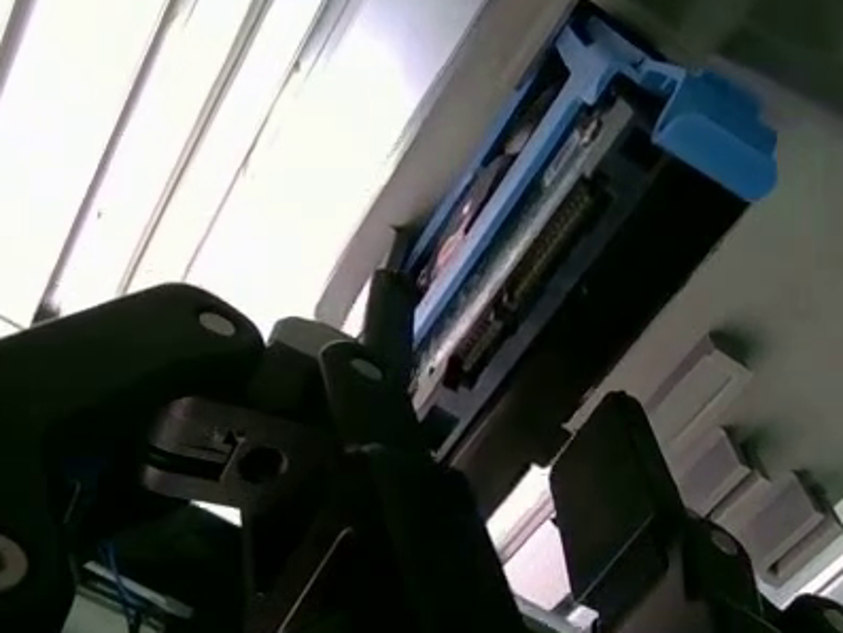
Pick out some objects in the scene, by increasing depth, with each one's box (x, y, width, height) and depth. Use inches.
- grey plastic block: [646, 336, 106, 133]; 11.5 in
- grey plastic block: [675, 429, 79, 87]; 11.8 in
- grey plastic block: [713, 474, 130, 110]; 12.2 in

